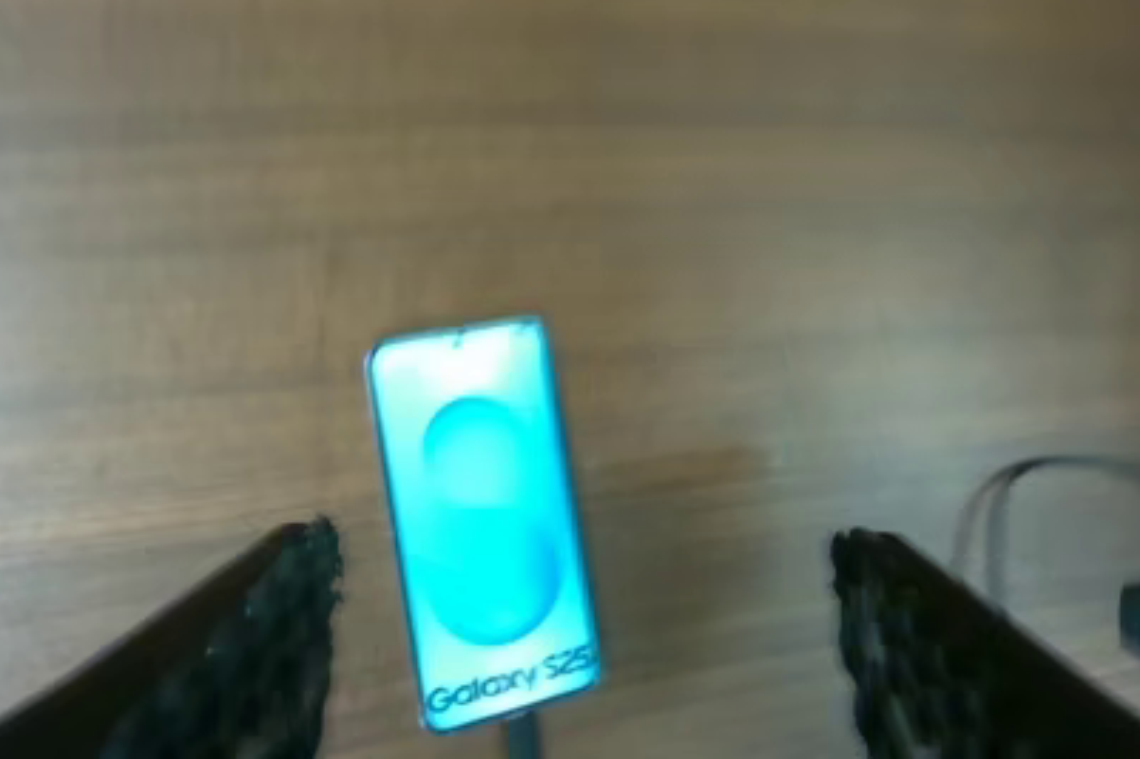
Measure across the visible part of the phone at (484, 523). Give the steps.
True size ≈ 6.9 cm
Edges: (395, 538), (575, 509)
Size in pixels = √((575 − 395)² + (538 − 509)²) = 182 px
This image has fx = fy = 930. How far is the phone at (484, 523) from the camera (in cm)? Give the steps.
Depth = focal length × true size ÷ size in pixels = 930 × 6.9 ÷ 182 = 35.3 cm
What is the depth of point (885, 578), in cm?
8.9
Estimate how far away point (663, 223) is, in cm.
40.1
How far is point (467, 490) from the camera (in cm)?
34.9
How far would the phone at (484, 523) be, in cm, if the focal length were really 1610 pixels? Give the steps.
Depth = focal length × true size ÷ size in pixels = 1610 × 6.9 ÷ 182 = 61.0 cm
